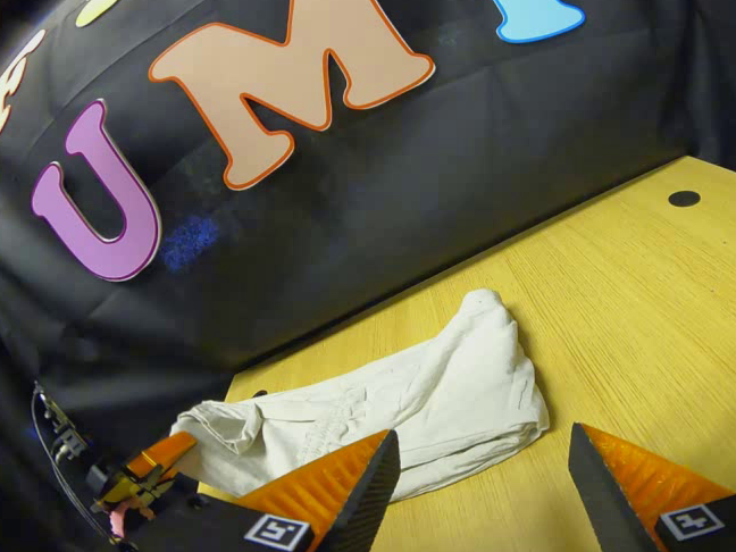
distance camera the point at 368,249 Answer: 24.7 in
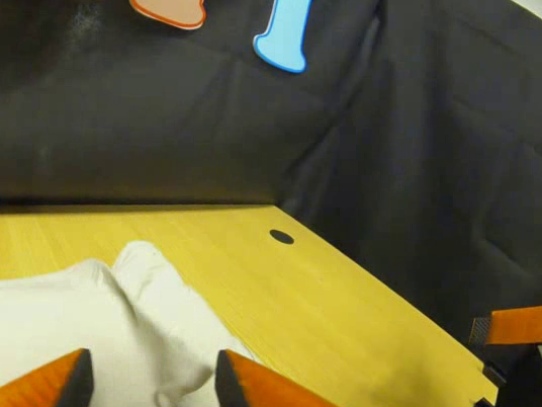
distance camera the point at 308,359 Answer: 12.4 in
